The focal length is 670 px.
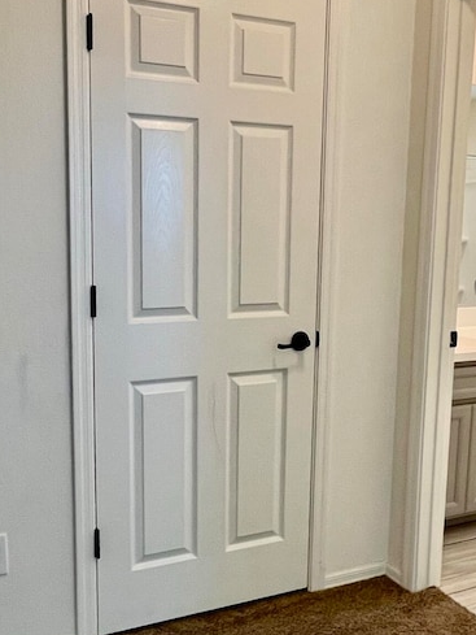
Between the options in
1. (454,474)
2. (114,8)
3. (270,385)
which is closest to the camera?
(114,8)

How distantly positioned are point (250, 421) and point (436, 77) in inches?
51.7

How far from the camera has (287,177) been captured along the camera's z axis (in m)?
2.21

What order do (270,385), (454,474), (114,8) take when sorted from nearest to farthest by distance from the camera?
(114,8) → (270,385) → (454,474)

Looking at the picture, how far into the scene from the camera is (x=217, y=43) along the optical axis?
2.05m

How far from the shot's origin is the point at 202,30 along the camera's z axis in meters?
2.03

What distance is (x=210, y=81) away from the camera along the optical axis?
206 cm

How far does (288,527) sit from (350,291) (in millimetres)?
873

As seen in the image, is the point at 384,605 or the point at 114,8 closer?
the point at 114,8

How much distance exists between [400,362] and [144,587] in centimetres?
119

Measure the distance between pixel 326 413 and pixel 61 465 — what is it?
931 mm

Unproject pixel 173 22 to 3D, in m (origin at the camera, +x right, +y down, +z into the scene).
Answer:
(-0.19, -0.87, 1.99)

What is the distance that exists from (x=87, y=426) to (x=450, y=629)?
1.39 meters

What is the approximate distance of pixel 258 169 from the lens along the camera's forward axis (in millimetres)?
2162

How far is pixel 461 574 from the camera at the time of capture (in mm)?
2600

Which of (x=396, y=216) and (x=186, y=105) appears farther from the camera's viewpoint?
(x=396, y=216)

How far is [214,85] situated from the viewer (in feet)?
6.77

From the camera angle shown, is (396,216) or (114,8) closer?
(114,8)

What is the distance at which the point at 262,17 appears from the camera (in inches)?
83.1

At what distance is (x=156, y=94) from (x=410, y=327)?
1.19 meters

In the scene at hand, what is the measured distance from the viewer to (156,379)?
2110 millimetres

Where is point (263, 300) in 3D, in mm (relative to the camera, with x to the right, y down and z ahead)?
(86, -55, 2226)

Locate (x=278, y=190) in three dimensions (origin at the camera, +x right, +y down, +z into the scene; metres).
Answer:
(0.13, -0.42, 2.20)
